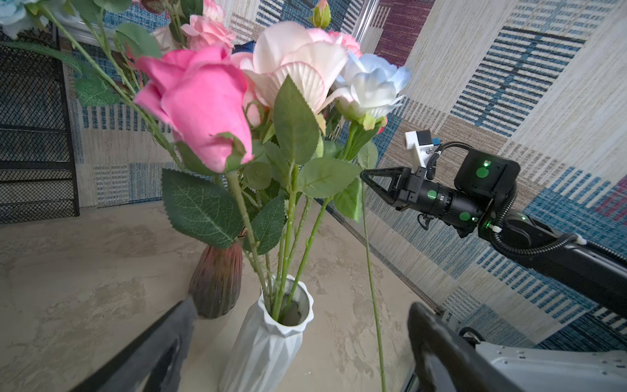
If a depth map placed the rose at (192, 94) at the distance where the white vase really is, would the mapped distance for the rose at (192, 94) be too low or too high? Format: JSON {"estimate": "too high"}
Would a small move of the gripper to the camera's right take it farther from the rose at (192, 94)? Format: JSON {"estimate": "yes"}
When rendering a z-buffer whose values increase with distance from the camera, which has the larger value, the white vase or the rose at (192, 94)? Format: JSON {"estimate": "the white vase"}
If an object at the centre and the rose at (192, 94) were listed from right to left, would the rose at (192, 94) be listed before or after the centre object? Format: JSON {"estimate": "after"}
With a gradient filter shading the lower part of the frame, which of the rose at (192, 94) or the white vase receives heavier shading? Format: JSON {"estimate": "the white vase"}
